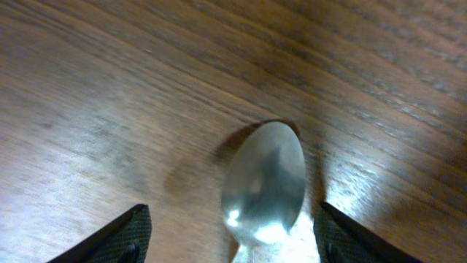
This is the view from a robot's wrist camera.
Side offset from my fingertips to the spoon located at x=263, y=189? Round it.
Answer:
Right by 0.01 meters.
State the up/down offset of the spoon located at x=263, y=189 from the gripper's pointing line in the gripper's own frame. Round it.
Answer:
Up by 0.02 meters.
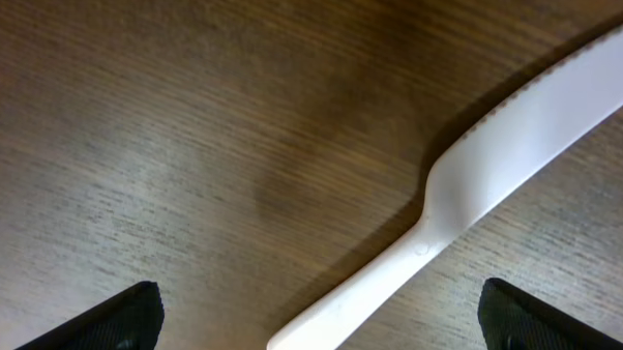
Side offset from my fingertips to the white plastic knife located at x=575, y=94? Round it.
Answer:
Right by 0.06 meters.
State the up/down offset of the white plastic knife located at x=575, y=94 from the gripper's pointing line in the gripper's own frame. Round it.
Answer:
Up by 0.05 meters.
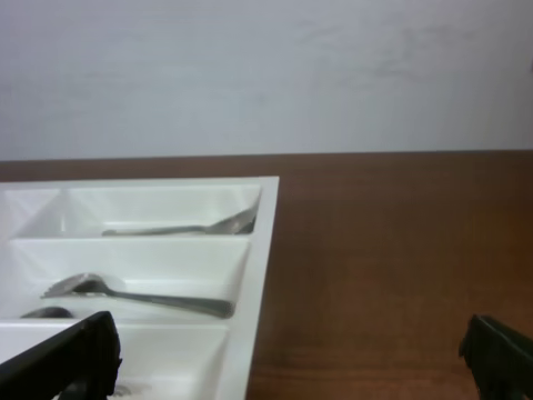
Side offset from my fingertips to the fork located at x=86, y=283? Round it.
Answer:
Left by 0.22 meters.
